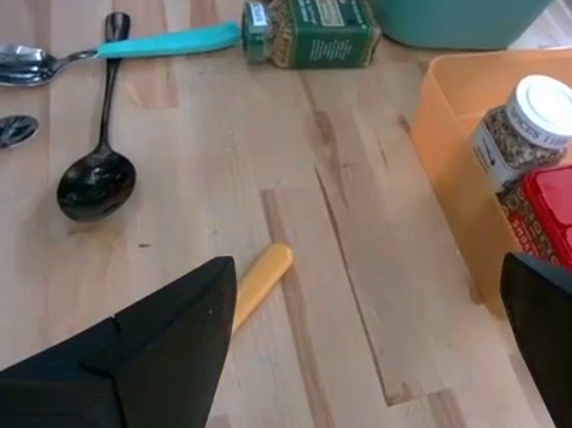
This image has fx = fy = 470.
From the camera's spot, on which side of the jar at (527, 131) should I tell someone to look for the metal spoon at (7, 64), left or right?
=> Left
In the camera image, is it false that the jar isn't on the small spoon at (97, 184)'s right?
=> Yes
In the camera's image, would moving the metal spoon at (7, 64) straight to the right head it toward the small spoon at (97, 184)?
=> Yes
